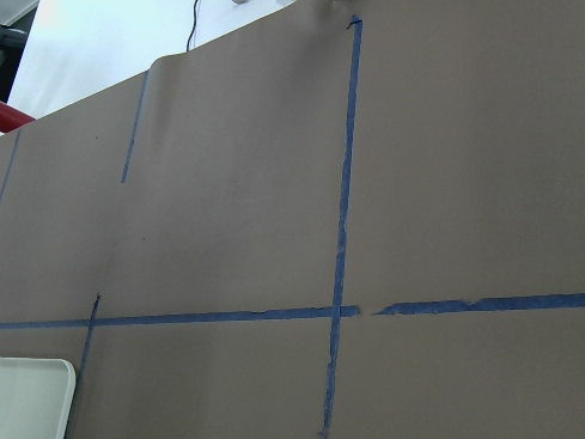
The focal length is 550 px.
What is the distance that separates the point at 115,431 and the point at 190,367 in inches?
5.35

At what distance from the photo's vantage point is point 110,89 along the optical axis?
37.59 inches

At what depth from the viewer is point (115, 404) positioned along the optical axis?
2.198ft

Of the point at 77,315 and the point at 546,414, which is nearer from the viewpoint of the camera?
the point at 546,414

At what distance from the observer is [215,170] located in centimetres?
70.1

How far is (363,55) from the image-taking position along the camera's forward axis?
60.6 centimetres

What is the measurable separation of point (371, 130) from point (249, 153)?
6.74 inches

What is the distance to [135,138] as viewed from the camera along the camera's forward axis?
0.848 meters

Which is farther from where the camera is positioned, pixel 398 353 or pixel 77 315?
pixel 77 315

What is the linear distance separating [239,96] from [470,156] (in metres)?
0.345

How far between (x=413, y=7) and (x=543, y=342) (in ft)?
1.220

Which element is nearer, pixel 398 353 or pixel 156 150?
pixel 398 353

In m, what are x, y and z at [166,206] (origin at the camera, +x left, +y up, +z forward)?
(0.165, 0.017, 0.742)

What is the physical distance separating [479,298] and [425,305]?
0.047m

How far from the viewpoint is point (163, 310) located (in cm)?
67.3

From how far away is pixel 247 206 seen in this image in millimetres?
643

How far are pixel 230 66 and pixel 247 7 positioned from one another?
0.266 m

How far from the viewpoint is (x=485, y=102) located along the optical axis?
48.9 cm

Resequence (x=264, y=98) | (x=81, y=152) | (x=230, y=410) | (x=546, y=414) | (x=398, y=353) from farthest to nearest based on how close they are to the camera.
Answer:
(x=81, y=152) → (x=264, y=98) → (x=230, y=410) → (x=398, y=353) → (x=546, y=414)

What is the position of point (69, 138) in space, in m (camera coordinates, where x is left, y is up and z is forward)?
(0.383, 0.140, 0.988)

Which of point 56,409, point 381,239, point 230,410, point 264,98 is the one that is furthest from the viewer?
point 56,409

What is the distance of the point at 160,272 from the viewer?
0.702 meters

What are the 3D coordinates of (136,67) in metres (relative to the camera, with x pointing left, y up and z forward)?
(0.311, 0.304, 1.144)
